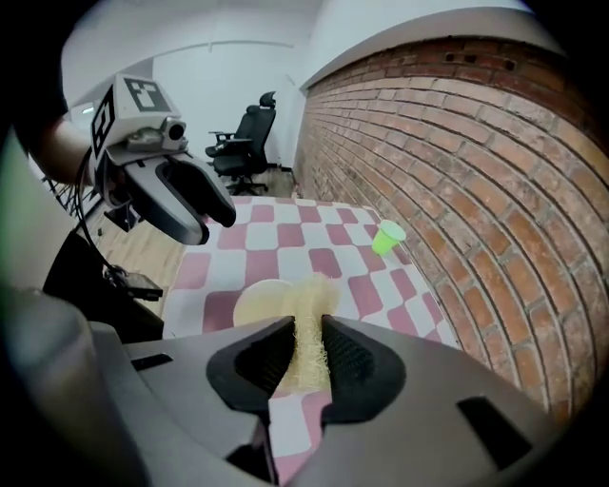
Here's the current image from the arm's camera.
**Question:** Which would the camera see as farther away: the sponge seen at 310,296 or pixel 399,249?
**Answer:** pixel 399,249

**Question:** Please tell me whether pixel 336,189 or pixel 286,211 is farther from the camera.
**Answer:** pixel 336,189

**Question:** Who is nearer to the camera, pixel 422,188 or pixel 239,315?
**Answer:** pixel 239,315

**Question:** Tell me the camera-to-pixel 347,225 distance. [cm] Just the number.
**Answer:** 43.9

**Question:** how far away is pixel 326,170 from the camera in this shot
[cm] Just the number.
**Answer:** 104.1

